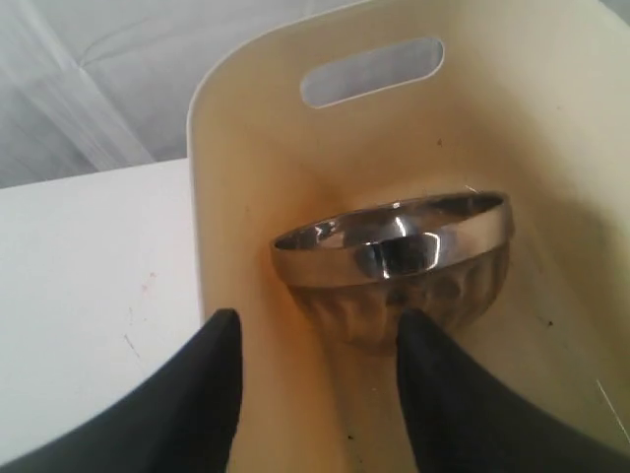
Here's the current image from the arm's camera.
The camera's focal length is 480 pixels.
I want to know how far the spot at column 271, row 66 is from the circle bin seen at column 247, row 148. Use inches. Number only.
1.7
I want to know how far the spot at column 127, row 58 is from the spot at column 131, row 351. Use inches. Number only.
9.4
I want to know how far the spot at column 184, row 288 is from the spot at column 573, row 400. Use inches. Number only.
9.6
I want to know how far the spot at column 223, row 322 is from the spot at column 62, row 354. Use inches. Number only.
10.5
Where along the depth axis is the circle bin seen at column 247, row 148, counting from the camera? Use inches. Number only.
10.1
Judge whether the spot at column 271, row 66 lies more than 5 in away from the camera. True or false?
true
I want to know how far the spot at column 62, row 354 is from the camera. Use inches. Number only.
12.7
